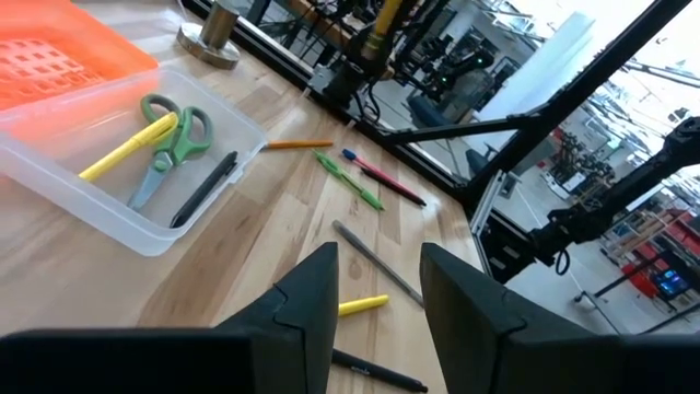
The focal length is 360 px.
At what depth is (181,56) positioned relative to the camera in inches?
20.03

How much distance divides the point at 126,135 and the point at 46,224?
4.86 inches

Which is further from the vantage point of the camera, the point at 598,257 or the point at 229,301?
the point at 598,257

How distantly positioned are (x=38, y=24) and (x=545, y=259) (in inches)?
39.12

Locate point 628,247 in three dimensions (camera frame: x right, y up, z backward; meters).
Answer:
(3.436, -0.594, -4.363)

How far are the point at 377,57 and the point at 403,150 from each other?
7.89 inches

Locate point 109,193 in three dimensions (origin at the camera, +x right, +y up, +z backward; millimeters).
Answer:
(-186, 5, -270)

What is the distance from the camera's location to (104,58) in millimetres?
384

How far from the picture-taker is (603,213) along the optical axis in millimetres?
777

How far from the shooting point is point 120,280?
0.233 metres

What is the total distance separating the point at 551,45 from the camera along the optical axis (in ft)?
13.638

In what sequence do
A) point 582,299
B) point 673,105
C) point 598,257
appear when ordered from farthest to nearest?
point 598,257 > point 673,105 > point 582,299

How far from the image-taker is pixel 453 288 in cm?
8.0

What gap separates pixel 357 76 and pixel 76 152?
0.520 meters

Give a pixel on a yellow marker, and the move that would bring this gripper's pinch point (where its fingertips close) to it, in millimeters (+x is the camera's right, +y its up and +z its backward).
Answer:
[124,150], offset (-200, 60, -183)

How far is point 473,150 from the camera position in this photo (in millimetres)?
4169

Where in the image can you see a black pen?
(206,188)

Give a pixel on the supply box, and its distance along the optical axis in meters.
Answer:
(132,223), 0.228 meters

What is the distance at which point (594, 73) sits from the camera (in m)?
0.637

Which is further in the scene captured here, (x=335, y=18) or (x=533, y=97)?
(x=533, y=97)

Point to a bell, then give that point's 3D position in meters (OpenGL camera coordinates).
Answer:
(219, 32), at (-0.206, 0.260, -0.544)
